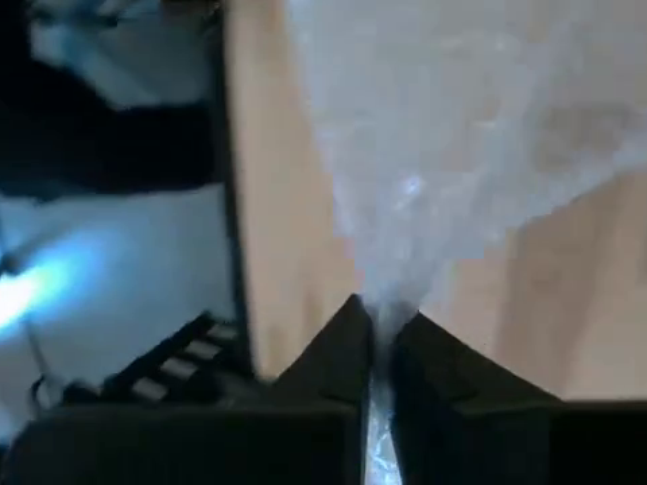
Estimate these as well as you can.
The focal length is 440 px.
Input: i need the depth for point <318, 379>
Use inches.
Output: 2.5 inches.
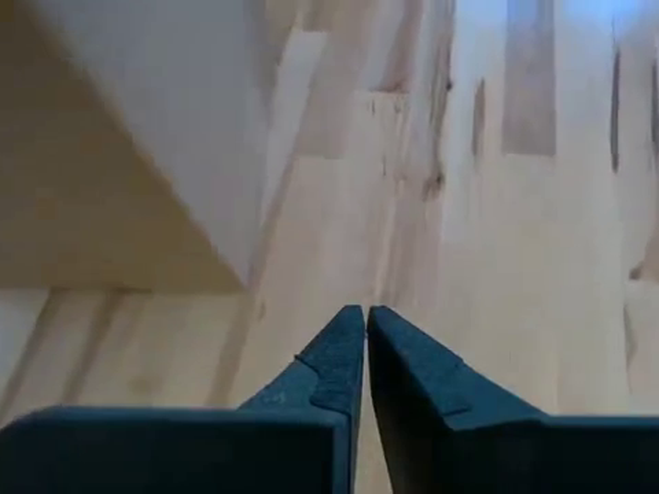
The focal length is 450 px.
Input: i need the depth for point <343, 283>
Use inches.
Output: 13.5 inches.
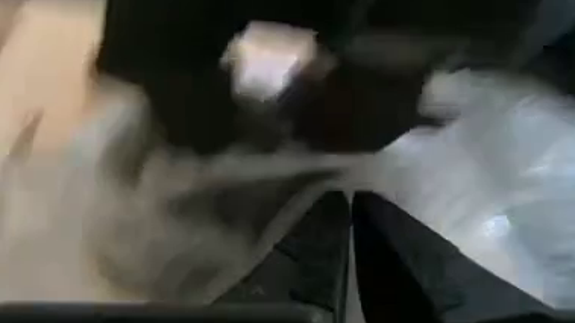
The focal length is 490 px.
Input: i need the depth for point <407, 264>
Use inches.
Output: 2.8 inches.
